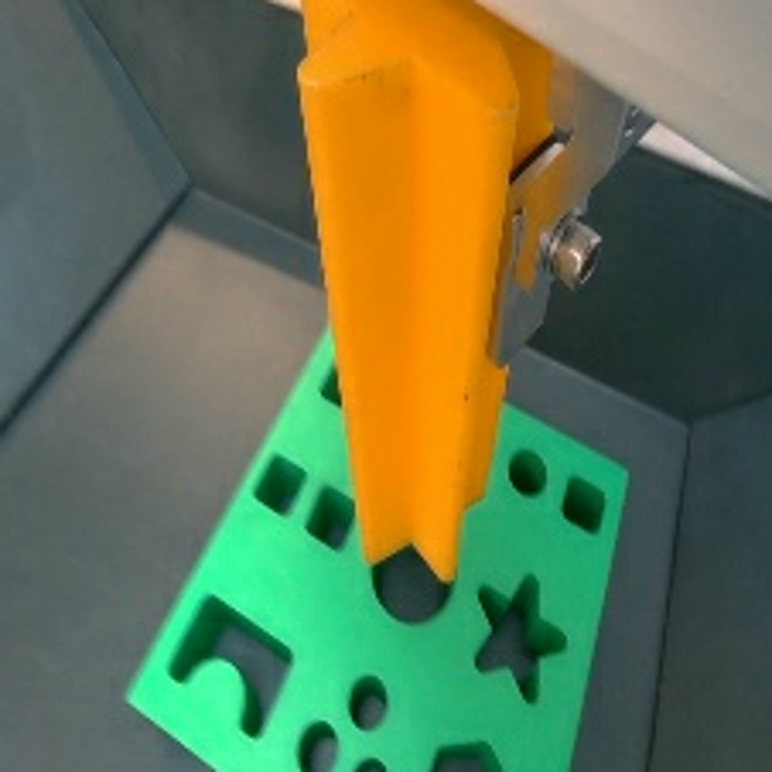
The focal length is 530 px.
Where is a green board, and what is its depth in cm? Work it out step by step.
Position in the image: (271, 626)
Edges: (224, 520), (579, 710)
Apparent span = sqrt((579 - 224)**2 + (710 - 520)**2) = 403 px
Actual span ~ 22.8 cm
Distance = focal length * actual span / apparent span = 530 * 22.8 / 403 = 30.0 cm
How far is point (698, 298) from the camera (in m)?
0.383
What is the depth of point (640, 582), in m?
0.382
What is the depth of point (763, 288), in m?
0.360
